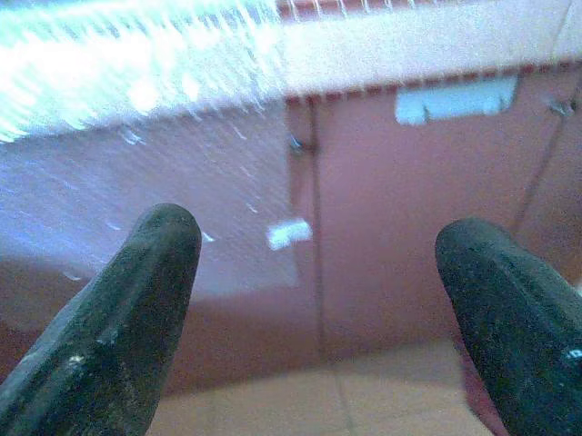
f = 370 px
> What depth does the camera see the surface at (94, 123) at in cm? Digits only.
32.6
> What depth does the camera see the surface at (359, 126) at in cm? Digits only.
44.4
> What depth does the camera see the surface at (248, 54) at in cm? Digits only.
31.2
